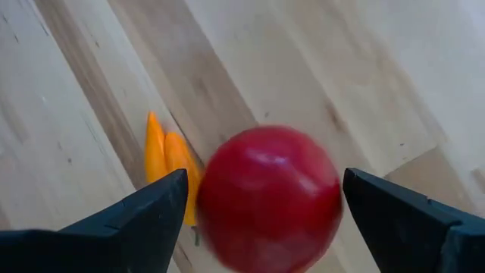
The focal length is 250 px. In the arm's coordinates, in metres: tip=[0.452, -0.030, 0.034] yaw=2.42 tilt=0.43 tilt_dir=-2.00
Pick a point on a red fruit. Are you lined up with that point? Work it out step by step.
Red fruit: pixel (270, 199)
Spot straight below the gripper: (271, 179)
Gap right in the image ≈ 0.000 m
Gap up in the image ≈ -0.006 m
Image right, in the arm's axes = (cos(yaw), sin(yaw)) = (cos(2.42), sin(2.42)) = (-0.751, 0.661)
Image up, in the arm's axes = (-sin(yaw), cos(yaw)) = (-0.661, -0.751)
Move = gap right × image right + gap up × image up = 0.000 × (-0.751, 0.661) + (-0.006) × (-0.661, -0.751) = (0.004, 0.005) m
Target = tip + move = (0.452, -0.030) + (0.004, 0.005) = (0.456, -0.025) m
Distance to move = √(0.004² + 0.005²) = 0.006 m
Lined up (within 0.02 m)? 0.006 < 0.02, so yes
